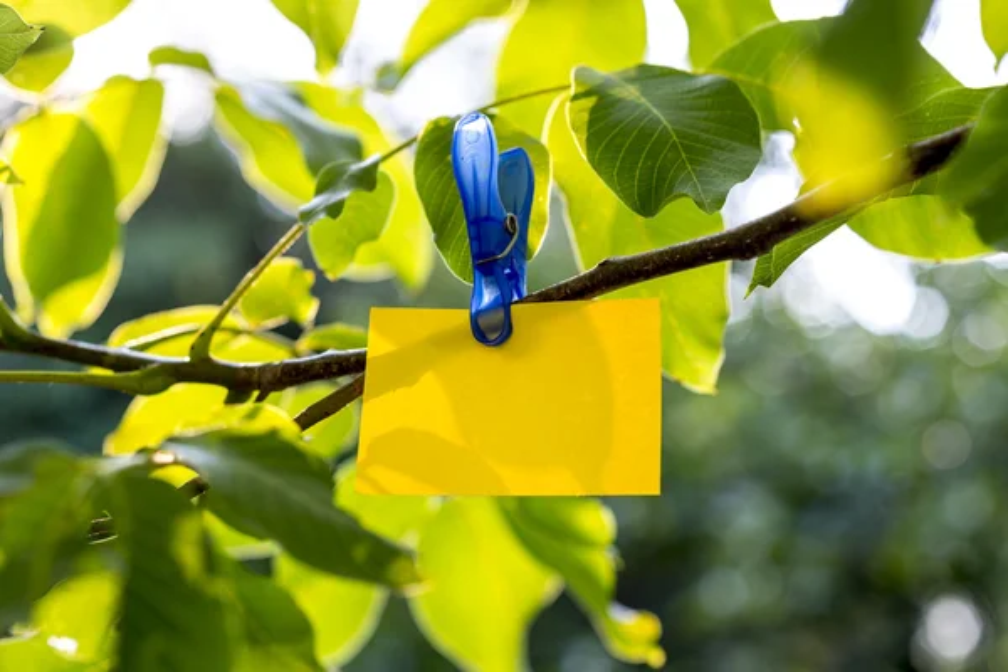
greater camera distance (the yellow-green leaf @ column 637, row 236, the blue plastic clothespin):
The yellow-green leaf
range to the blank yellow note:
451 mm
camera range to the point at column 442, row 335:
458 mm
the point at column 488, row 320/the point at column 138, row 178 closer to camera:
The point at column 488, row 320
